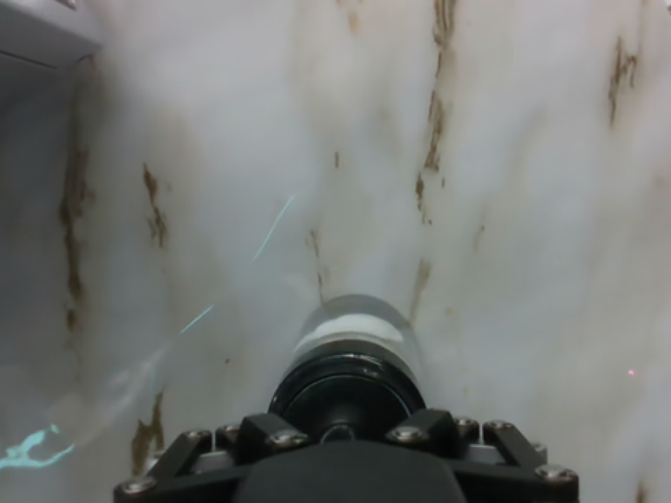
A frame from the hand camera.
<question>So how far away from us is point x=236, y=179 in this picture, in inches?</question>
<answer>The depth of point x=236, y=179 is 13.3 in.</answer>
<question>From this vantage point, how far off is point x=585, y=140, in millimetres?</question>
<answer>The distance from the camera to point x=585, y=140 is 323 mm.</answer>
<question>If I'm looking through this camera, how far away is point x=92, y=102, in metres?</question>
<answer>Point x=92, y=102 appears at a camera distance of 0.336 m.</answer>
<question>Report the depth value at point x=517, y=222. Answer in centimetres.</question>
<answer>Looking through the camera, point x=517, y=222 is about 33.1 cm away.</answer>
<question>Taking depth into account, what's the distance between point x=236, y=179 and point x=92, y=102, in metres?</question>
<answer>Point x=236, y=179 and point x=92, y=102 are 0.084 m apart.</answer>
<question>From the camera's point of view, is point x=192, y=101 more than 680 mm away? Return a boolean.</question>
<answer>false</answer>
